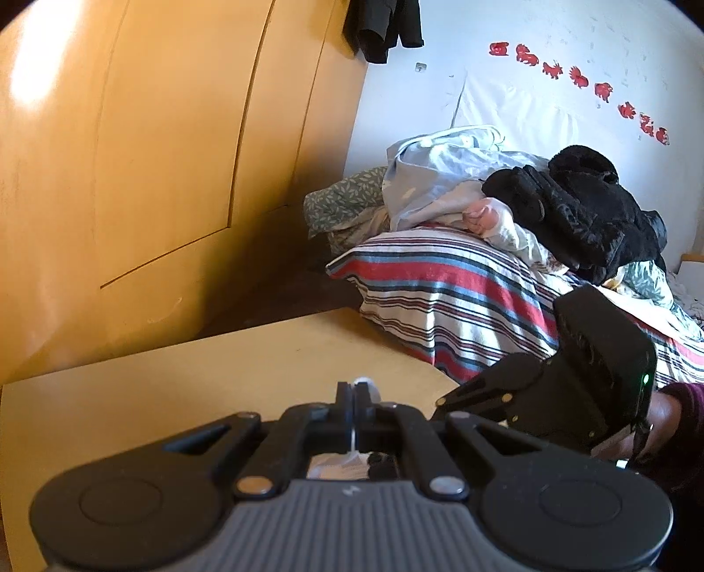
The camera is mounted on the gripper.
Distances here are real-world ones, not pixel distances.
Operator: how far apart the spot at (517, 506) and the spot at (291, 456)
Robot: About 5 cm.
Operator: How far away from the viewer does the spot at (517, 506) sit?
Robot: 5 cm or so.
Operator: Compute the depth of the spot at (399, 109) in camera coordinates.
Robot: Looks like 161 cm.
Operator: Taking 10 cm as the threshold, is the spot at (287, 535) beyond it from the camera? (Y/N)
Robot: N
